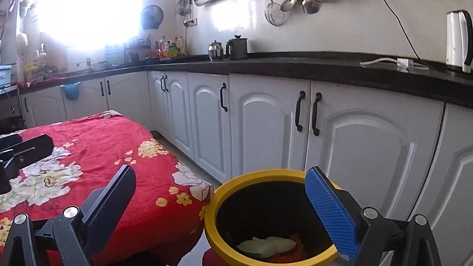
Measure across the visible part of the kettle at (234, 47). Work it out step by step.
Real size ≈ 15.3 cm
Opposite edges: (226, 47), (247, 47)
Size in pixels = 247 - 226 = 21 px
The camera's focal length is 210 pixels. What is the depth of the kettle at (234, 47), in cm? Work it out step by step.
Distance from the camera = focal length × real size / size in pixels = 210 × 15.3 / 21 = 153.0 cm
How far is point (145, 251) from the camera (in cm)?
26.1
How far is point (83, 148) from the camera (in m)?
0.459
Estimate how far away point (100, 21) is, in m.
1.948
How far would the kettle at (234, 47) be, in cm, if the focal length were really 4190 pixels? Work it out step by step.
Distance from the camera = focal length × real size / size in pixels = 4190 × 15.3 / 21 = 3052.7 cm
